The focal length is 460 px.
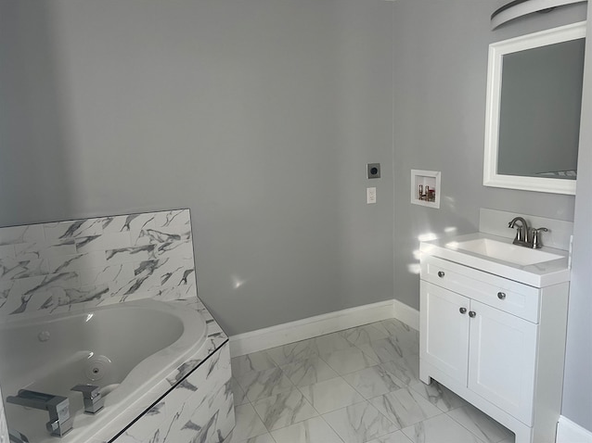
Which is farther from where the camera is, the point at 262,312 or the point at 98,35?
the point at 262,312

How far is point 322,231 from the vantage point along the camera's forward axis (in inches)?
128

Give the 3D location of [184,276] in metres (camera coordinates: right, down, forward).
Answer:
(-0.70, 0.34, 2.88)

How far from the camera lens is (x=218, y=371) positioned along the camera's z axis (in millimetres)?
2186

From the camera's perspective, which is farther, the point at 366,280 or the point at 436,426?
the point at 366,280

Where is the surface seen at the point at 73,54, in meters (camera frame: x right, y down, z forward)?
(-1.18, -0.89, 2.45)

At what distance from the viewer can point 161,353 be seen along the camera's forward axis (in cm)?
206

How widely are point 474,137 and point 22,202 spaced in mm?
2529

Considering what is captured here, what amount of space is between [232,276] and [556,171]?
1.95 m

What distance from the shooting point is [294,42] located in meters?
2.96

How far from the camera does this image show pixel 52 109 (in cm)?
244

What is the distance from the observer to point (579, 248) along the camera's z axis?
6.39 ft

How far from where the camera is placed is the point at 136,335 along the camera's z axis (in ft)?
8.69

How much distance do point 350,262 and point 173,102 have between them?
1642 mm

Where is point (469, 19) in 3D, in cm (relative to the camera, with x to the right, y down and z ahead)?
(99, -115, 263)

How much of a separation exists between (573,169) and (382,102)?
147 cm

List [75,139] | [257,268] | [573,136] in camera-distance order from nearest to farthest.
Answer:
[573,136] → [75,139] → [257,268]

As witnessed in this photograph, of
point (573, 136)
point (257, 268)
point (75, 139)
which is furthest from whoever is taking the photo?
point (257, 268)

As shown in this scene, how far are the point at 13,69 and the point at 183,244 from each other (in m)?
1.27

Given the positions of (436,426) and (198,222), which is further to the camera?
(198,222)

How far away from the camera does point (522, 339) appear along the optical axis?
6.51 feet

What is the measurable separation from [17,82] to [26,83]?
41 mm

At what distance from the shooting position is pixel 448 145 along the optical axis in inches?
114
